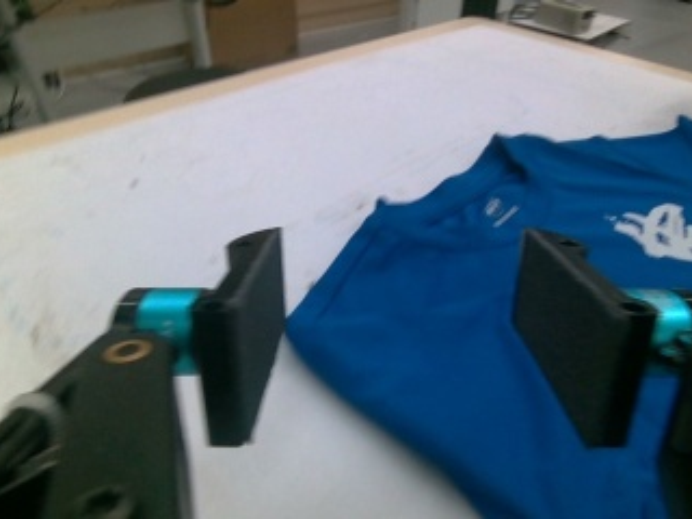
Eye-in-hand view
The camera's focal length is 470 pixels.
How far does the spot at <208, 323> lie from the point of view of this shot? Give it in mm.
75 mm
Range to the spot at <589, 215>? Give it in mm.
288 mm
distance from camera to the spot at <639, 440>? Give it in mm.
173 mm
